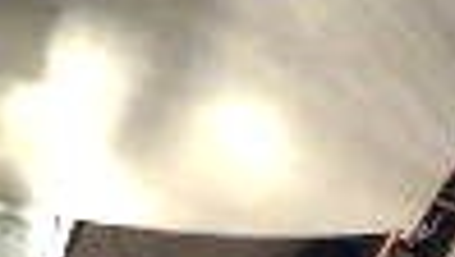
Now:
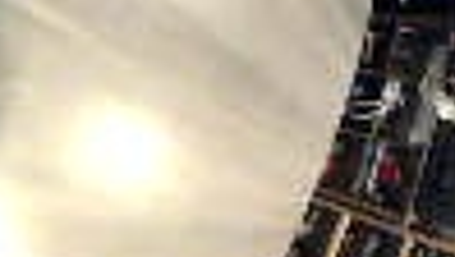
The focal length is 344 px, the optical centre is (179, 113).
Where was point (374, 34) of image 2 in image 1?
out of view
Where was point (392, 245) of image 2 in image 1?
out of view
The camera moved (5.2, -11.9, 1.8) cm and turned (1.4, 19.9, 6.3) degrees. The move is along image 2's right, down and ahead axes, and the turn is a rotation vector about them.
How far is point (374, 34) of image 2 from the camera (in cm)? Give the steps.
Same point in image 1: out of view, so can't triangulate
Estimated depth ~ 198.3 cm
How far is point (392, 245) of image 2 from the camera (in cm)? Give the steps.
Same point in image 1: out of view, so can't triangulate
Estimated depth ~ 173.3 cm
